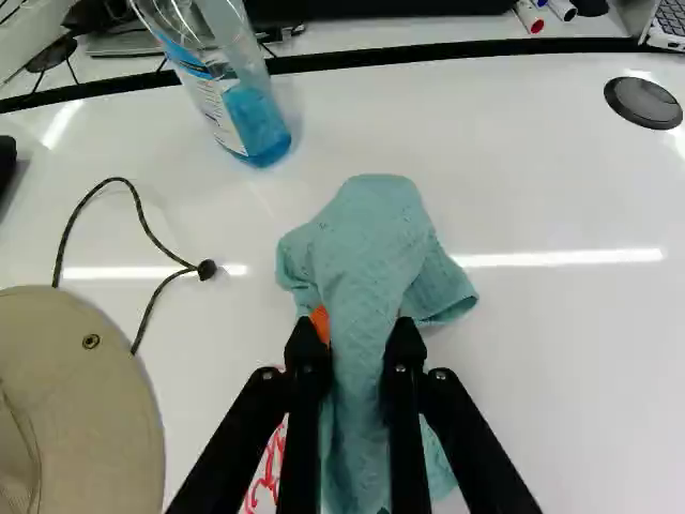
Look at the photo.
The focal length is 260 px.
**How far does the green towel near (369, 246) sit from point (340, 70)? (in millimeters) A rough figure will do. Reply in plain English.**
The distance separating point (340, 70) and the green towel near (369, 246) is roughly 319 millimeters.

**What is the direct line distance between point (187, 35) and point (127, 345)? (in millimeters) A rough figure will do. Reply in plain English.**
The straight-line distance between point (187, 35) and point (127, 345) is 239 millimeters.

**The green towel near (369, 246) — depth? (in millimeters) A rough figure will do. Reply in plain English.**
The camera is separated from the green towel near (369, 246) by 127 millimeters.

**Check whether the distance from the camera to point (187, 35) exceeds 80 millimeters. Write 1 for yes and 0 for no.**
1

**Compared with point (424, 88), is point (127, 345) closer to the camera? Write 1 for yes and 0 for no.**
1

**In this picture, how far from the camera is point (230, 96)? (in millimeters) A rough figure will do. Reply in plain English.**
The scene depth at point (230, 96) is 206 millimeters.

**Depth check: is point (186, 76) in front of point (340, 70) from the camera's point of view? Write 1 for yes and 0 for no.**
1

